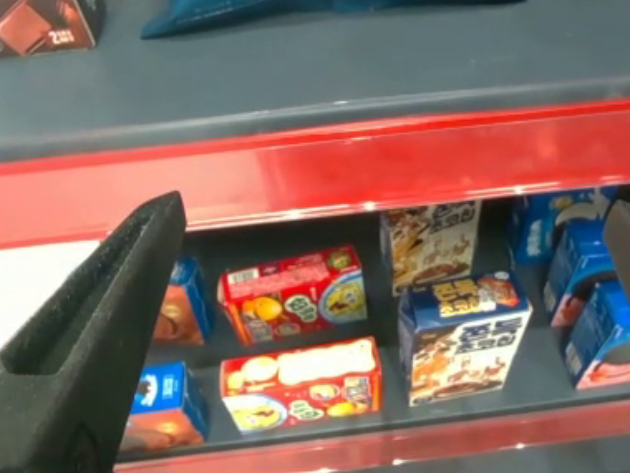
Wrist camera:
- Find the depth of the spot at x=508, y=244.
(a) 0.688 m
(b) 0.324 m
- a
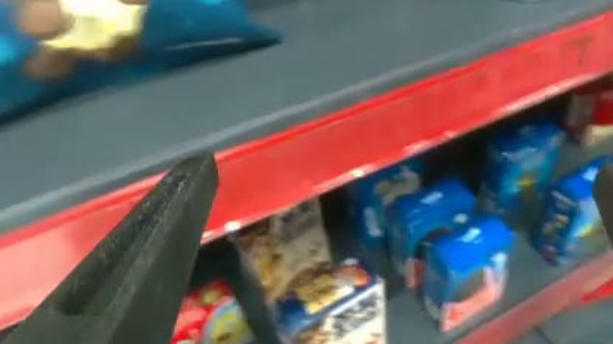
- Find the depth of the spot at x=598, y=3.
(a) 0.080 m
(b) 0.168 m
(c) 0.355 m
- c
